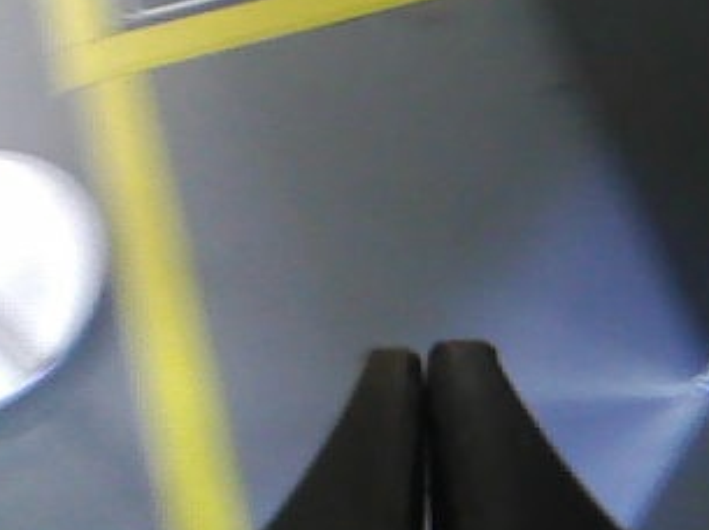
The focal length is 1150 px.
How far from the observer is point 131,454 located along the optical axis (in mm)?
1143

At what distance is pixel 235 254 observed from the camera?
1.217m

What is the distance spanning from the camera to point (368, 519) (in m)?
0.088

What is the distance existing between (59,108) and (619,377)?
2.188ft

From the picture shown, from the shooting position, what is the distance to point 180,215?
4.052ft

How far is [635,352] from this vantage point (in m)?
1.158

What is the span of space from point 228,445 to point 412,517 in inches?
42.02

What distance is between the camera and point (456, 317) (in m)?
1.179

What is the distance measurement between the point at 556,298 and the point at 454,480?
1.105 m

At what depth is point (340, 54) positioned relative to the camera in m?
1.296

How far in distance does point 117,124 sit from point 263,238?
21.6cm

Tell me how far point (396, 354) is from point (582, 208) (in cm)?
112.4

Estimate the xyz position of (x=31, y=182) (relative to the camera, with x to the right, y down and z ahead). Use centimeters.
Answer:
(-33.3, -8.7, 121.7)

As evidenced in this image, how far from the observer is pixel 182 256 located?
1218 millimetres

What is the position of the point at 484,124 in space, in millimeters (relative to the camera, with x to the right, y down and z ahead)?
(142, -153, 1252)

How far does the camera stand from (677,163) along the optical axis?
1.025 meters

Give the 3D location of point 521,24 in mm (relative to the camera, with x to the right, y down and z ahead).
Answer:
(190, -274, 1292)

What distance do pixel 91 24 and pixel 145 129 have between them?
15.7 centimetres
